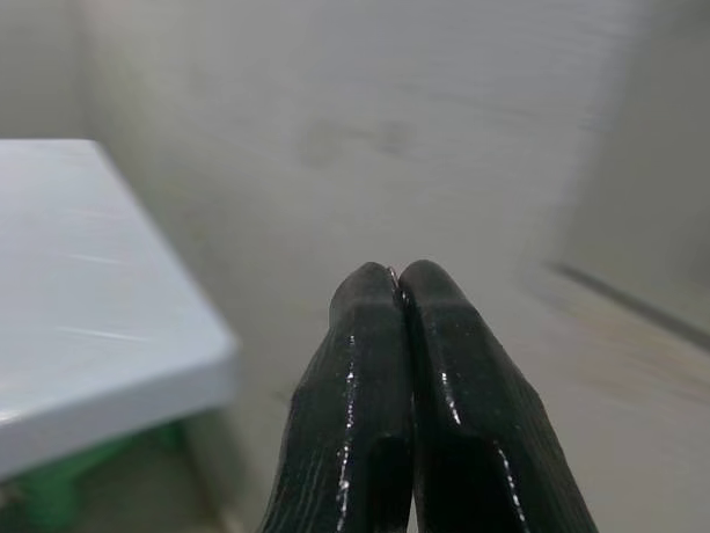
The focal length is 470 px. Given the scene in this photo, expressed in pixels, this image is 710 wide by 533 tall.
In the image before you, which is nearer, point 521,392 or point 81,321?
point 521,392

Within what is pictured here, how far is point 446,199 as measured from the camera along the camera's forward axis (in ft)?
1.01

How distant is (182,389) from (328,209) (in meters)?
0.19

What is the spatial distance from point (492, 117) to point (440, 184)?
5.7 centimetres

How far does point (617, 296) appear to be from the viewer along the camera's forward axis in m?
0.23

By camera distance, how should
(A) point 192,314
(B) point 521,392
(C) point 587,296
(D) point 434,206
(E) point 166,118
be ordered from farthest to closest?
(E) point 166,118 → (A) point 192,314 → (D) point 434,206 → (C) point 587,296 → (B) point 521,392

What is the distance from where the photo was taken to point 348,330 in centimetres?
7.1

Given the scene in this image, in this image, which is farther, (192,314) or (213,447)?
(213,447)

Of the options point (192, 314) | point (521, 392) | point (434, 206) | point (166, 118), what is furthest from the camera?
point (166, 118)

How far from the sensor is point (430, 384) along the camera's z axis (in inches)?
2.55

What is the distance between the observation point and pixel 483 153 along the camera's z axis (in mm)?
277

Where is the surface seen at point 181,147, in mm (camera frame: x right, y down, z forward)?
(-296, -202, 797)

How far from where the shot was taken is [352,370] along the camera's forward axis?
2.52 inches

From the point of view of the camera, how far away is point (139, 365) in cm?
33.3

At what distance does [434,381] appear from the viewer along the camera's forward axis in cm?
6.4

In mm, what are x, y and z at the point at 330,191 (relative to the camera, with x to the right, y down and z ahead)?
(-22, -66, 415)

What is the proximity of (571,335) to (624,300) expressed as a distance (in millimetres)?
37

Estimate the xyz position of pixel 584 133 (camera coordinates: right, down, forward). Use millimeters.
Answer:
(111, -64, 227)

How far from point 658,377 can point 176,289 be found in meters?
0.37

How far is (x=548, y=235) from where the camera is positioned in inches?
9.95

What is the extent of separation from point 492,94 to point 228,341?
259mm

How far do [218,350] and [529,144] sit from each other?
257 mm

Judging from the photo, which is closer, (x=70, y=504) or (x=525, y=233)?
(x=525, y=233)
